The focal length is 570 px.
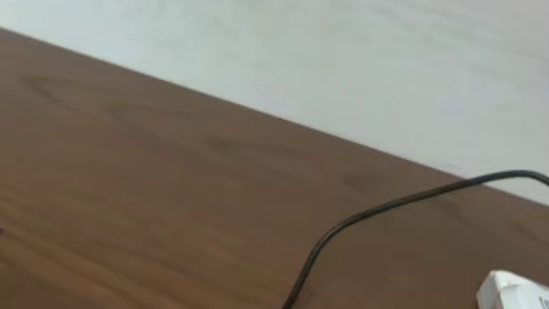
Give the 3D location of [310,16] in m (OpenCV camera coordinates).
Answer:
(0.035, -0.139, 0.582)

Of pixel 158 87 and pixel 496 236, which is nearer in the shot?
pixel 496 236

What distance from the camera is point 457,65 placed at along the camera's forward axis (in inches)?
22.73

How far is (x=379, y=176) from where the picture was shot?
1.791 ft

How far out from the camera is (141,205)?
0.412m

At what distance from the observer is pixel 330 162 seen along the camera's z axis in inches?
21.56

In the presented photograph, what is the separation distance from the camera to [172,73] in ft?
2.077

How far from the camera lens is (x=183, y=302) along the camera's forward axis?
33.4cm

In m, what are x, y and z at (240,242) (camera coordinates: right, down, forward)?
(-0.025, 0.063, 0.402)

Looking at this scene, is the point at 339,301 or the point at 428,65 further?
the point at 428,65

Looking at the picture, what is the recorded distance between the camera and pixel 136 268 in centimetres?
35.1

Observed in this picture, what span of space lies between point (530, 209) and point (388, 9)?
24.2 centimetres

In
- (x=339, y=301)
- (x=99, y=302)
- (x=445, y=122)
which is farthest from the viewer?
(x=445, y=122)

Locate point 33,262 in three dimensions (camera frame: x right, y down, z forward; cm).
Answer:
(-14.6, 6.6, 33.2)

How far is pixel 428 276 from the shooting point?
418 mm

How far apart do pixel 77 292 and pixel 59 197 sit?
99mm

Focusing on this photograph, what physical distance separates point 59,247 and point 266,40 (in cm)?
33.3

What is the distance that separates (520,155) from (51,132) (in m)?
0.466

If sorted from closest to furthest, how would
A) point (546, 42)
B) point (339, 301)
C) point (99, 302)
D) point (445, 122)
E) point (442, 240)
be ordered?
1. point (99, 302)
2. point (339, 301)
3. point (442, 240)
4. point (546, 42)
5. point (445, 122)

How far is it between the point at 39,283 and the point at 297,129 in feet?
1.114

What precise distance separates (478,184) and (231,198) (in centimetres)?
27.8

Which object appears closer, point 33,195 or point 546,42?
point 33,195

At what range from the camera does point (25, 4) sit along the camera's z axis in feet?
2.072
